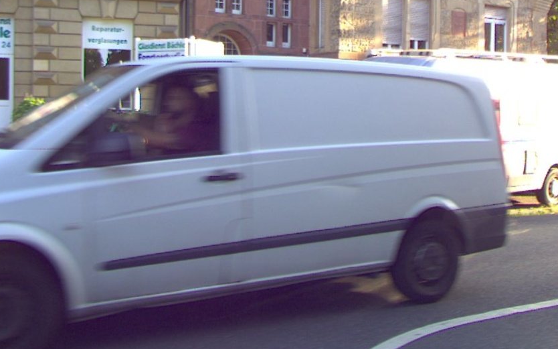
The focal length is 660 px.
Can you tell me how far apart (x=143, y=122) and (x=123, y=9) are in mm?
15597

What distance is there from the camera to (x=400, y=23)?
68.5ft

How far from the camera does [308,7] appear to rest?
20.9m

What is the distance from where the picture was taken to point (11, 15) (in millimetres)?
17938

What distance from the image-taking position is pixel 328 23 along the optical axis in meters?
19.7

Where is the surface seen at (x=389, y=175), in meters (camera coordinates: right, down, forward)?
(0.85, 0.00, 5.06)

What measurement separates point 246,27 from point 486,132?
49.7ft

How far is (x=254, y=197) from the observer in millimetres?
4510

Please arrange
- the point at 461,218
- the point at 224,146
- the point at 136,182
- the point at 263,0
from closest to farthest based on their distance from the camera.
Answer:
the point at 136,182 → the point at 224,146 → the point at 461,218 → the point at 263,0

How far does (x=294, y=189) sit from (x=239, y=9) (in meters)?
16.0

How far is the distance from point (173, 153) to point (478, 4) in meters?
20.4

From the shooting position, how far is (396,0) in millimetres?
20806

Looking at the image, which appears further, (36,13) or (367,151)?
(36,13)

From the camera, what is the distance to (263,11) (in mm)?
20265

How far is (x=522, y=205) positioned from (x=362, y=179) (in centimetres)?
181

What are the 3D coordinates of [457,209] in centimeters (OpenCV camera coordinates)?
(148, 28, 550)

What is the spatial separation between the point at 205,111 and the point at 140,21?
14.9m

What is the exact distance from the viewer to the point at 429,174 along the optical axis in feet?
17.2

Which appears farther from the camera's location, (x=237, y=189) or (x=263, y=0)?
(x=263, y=0)

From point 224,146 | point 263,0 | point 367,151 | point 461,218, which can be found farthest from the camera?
point 263,0

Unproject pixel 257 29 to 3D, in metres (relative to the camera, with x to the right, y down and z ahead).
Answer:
(-0.64, -4.32, 20.26)

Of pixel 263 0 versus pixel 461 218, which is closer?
pixel 461 218

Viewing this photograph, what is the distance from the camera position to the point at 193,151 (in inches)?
170
